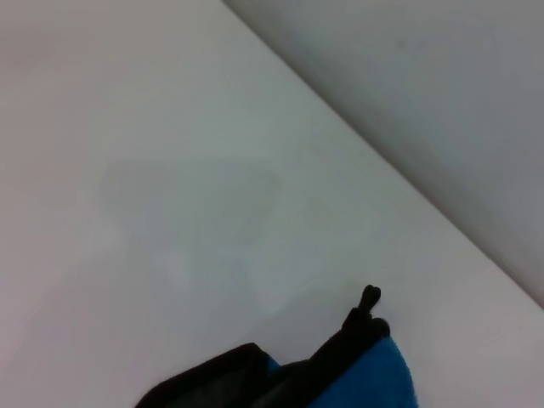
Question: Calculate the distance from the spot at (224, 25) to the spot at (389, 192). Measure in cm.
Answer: 17 centimeters

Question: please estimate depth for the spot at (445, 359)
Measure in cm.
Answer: 28 centimeters

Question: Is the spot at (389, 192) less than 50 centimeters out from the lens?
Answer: Yes

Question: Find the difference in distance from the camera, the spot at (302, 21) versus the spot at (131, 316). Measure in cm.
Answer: 8 centimeters

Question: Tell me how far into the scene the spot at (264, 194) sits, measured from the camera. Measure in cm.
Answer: 31 centimeters

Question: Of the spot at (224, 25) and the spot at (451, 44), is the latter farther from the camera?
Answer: No

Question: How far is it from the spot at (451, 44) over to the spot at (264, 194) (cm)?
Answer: 13 centimeters

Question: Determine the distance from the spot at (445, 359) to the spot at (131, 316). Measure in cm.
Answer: 17 centimeters

